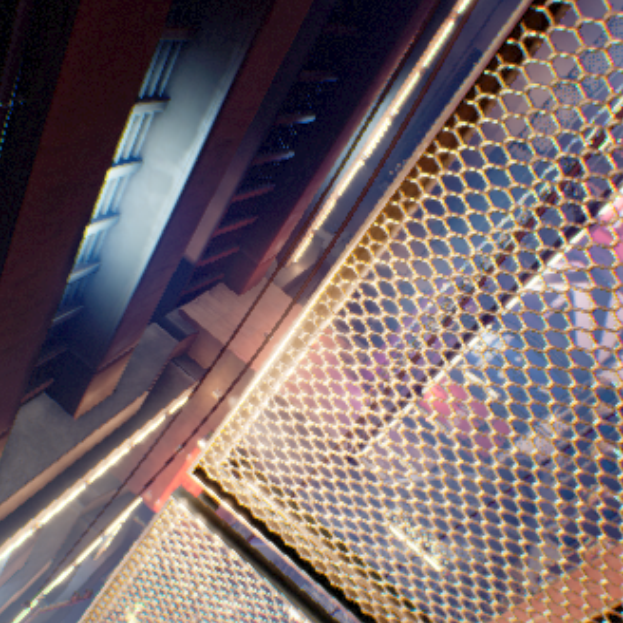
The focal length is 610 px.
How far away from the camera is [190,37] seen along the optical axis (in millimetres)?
13322

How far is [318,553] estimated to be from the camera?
1949mm

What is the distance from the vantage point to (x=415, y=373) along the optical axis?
2800cm

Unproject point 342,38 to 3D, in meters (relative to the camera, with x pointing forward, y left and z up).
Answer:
(22.52, -1.06, 9.85)

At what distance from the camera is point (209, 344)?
87.6 ft

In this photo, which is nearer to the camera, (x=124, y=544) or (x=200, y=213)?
(x=200, y=213)

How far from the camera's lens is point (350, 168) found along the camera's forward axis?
30876 millimetres

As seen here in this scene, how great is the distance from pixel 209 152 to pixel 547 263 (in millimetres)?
8490

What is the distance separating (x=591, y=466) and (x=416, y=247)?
31951 mm

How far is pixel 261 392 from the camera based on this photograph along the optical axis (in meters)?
1.78

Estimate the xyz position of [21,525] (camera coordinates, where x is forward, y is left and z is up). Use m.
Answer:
(18.15, 9.03, -6.65)

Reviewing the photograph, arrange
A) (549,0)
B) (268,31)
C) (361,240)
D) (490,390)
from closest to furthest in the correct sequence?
(549,0) < (361,240) < (268,31) < (490,390)

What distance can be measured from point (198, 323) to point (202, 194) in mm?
10911

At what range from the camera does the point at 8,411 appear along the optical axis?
15123 mm

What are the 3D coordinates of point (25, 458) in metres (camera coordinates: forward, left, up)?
(18.23, 8.91, -4.59)

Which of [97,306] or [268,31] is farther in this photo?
[97,306]

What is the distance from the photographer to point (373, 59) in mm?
23097

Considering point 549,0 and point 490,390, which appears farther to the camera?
point 490,390

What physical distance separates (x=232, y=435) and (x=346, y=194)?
4747 centimetres

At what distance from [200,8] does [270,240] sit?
48.5 feet

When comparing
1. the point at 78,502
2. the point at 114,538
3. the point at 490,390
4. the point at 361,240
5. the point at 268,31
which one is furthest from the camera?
the point at 114,538

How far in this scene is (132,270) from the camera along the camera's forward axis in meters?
16.7

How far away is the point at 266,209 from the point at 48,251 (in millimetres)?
16148
